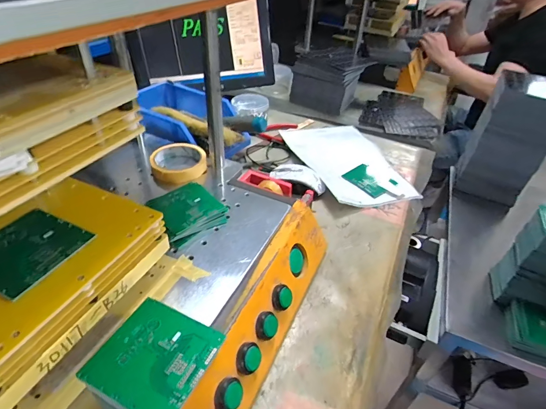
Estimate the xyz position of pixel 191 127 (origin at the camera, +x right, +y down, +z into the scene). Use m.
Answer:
(-0.159, -0.149, 0.658)

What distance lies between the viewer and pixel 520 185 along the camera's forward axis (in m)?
0.78

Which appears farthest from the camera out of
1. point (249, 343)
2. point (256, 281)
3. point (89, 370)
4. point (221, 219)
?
point (221, 219)

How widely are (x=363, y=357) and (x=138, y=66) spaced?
29.75 inches

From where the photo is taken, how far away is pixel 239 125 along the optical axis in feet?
2.24

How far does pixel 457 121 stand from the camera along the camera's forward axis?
149.0 cm

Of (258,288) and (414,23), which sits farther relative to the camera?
(414,23)

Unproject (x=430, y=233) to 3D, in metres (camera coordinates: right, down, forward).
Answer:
(0.484, 0.089, 1.028)

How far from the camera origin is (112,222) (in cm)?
35.0

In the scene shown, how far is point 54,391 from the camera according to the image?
309 millimetres

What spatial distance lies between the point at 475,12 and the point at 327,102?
5.349ft

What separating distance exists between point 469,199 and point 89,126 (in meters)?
0.90

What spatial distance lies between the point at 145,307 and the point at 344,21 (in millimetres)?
1341

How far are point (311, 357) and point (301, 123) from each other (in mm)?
630

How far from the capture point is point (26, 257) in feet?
1.01

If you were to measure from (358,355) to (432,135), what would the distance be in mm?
677

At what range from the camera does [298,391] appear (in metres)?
0.40

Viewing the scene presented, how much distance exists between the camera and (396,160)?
779 mm

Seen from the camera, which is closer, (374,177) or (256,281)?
(256,281)

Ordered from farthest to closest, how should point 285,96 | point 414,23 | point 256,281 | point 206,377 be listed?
point 414,23 → point 285,96 → point 256,281 → point 206,377

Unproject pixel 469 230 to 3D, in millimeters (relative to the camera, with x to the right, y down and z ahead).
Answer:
(539, 71, 918)

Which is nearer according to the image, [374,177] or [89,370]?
[89,370]

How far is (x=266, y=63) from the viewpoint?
0.90 metres
